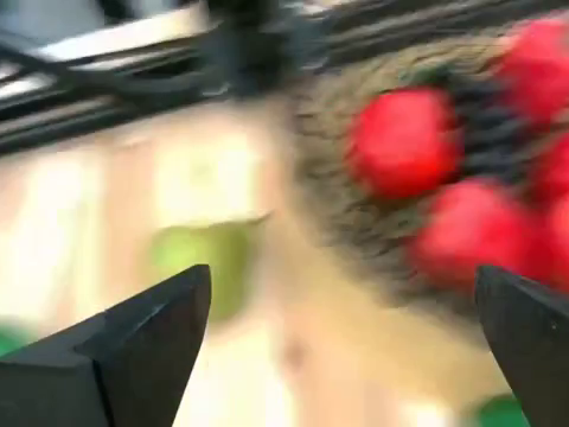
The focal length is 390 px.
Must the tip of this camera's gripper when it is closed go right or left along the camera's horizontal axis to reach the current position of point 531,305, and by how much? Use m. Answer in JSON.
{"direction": "right", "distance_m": 0.036}

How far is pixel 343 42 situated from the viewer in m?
0.396

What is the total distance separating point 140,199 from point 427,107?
266 mm

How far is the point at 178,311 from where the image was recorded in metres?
0.086

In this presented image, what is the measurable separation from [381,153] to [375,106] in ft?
0.123

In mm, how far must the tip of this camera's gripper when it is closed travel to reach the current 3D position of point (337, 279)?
200

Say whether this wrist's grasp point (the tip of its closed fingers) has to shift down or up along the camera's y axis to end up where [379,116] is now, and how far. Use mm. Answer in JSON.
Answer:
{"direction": "up", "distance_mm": 87}

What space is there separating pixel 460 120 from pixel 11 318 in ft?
1.321

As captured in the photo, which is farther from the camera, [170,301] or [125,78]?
[125,78]

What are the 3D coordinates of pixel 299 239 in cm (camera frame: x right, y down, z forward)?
(1.3, 2.2, 32.4)

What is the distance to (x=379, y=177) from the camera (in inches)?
10.76

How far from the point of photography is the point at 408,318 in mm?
281

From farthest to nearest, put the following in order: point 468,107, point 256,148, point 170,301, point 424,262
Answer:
point 256,148 → point 468,107 → point 424,262 → point 170,301

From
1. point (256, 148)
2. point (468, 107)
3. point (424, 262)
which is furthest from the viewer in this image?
point (256, 148)

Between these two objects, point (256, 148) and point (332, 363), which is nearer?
point (332, 363)

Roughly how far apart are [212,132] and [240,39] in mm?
92

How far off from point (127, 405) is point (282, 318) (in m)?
0.237

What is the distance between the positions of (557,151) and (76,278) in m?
0.390

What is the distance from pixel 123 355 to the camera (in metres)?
0.066

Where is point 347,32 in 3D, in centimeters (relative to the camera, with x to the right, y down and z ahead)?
(6.7, -19.0, 40.0)

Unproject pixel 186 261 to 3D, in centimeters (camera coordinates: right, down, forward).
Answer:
(-6.5, 3.2, 26.2)

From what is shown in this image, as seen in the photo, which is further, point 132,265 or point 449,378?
point 132,265

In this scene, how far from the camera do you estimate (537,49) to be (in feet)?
0.876

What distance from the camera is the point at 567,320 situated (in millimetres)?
69

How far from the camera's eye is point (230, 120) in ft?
1.299

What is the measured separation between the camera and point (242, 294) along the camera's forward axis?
0.309 metres

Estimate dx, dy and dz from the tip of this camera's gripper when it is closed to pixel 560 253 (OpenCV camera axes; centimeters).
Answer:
(13.3, 0.3, 9.1)
